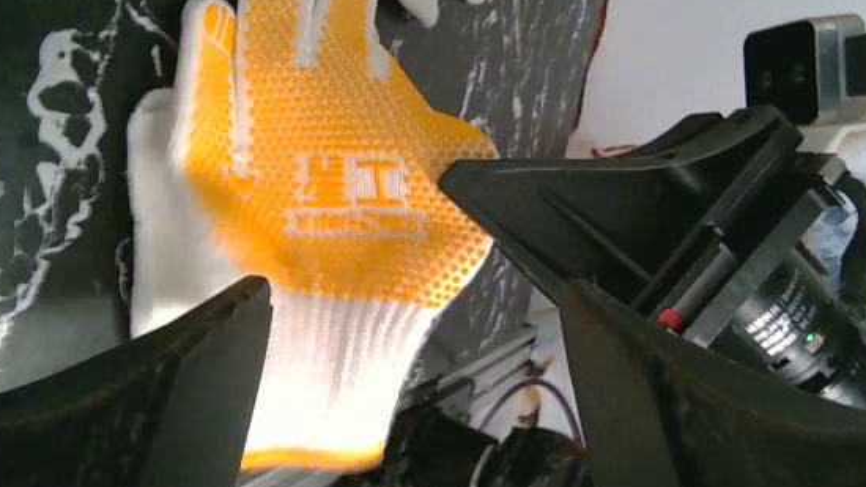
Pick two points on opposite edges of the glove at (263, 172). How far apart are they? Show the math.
Physical size ≈ 13.3 cm
Endpoints: (138, 107), (470, 280)
Size in the image = √((470 - 138)² + (280 - 107)²) = 374 px
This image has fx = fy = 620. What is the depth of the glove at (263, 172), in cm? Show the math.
Depth = focal length · physical size / size in the image = 620 · 13.3 / 374 = 22.0 cm
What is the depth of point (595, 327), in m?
0.122
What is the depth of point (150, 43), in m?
0.214
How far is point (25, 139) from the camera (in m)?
0.186
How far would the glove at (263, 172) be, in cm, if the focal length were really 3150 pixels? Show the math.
Depth = focal length · physical size / size in the image = 3150 · 13.3 / 374 = 112.0 cm
